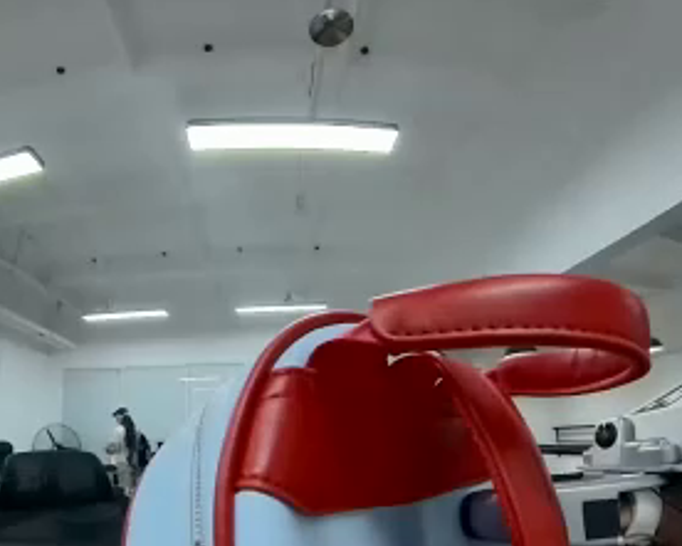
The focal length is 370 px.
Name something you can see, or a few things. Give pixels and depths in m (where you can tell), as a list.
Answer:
- chair (48, 544): 0.686 m
- bag (342, 423)

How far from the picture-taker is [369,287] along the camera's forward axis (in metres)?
6.275

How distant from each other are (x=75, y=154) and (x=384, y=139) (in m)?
2.778

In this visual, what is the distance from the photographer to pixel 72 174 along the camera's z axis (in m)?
3.273

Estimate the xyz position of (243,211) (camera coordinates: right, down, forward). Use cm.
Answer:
(-113.7, -76.3, 446.5)

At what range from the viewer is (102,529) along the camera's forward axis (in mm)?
834

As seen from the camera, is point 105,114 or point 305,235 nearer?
point 105,114

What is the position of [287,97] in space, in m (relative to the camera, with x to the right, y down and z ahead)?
(-0.395, -1.434, 3.045)

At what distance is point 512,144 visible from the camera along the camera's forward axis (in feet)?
12.051

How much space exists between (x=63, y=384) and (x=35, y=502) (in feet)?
18.937

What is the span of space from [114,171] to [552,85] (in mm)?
3948

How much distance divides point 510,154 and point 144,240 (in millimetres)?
4413

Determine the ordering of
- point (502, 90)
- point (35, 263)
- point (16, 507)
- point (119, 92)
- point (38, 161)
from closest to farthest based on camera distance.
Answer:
1. point (16, 507)
2. point (38, 161)
3. point (119, 92)
4. point (502, 90)
5. point (35, 263)

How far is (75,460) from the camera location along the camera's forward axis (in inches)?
35.01

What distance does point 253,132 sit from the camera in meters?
2.150

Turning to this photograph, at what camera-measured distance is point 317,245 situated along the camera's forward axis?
17.912 ft

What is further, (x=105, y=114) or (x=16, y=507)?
(x=105, y=114)

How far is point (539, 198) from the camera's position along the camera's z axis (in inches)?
167.40
